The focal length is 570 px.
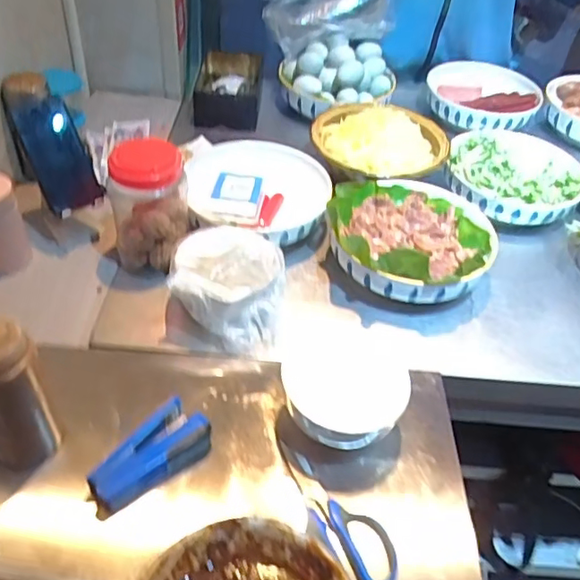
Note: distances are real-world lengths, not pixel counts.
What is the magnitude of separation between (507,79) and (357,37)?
0.363 meters

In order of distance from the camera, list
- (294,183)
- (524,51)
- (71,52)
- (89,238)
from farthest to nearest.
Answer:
(524,51) > (71,52) > (294,183) > (89,238)

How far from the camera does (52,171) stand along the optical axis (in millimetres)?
763

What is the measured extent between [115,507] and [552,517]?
0.907 meters

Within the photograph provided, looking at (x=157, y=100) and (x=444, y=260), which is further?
(x=157, y=100)

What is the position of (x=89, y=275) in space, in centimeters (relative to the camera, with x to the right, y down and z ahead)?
(-26.9, -2.0, 77.0)

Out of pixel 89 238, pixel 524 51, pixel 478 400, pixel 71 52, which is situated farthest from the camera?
pixel 524 51

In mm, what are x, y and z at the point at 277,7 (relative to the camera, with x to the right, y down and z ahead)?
(-24, -569, 1153)

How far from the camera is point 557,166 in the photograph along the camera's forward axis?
3.321ft

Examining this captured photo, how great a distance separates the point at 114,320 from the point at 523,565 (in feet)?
3.170

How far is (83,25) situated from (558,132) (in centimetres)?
93.6

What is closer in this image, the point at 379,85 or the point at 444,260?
the point at 444,260

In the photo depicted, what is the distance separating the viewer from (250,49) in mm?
1198

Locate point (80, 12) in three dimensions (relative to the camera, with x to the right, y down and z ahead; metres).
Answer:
(-0.381, -0.505, 1.039)

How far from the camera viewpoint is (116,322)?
28.24 inches

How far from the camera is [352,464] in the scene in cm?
60.0

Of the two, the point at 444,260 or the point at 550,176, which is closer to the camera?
the point at 444,260

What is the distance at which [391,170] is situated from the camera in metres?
0.911

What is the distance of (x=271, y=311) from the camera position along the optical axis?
0.705 m

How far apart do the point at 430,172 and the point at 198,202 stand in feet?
1.227

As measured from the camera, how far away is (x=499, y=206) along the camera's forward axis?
34.61 inches

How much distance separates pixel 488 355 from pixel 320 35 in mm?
760

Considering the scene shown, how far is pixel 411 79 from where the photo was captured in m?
1.326
